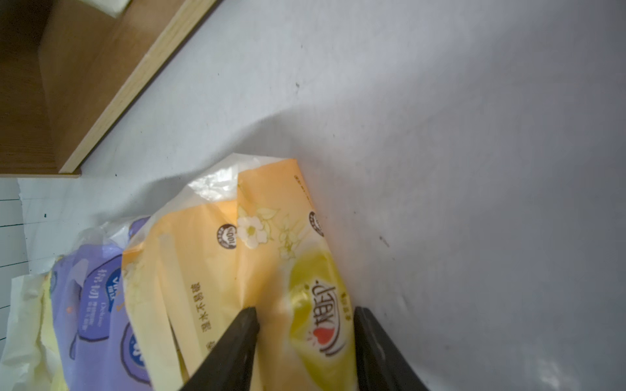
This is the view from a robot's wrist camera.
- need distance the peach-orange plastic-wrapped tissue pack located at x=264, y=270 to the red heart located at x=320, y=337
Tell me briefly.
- About 2.8 cm apart.
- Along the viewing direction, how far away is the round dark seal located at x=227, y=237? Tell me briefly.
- 9.2 cm or so.
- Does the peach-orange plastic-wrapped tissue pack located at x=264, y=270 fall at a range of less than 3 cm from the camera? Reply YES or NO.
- NO
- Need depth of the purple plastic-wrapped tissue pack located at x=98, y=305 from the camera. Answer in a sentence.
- Its depth is about 11.8 cm.
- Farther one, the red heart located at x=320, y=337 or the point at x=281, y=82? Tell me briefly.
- Probably the point at x=281, y=82.
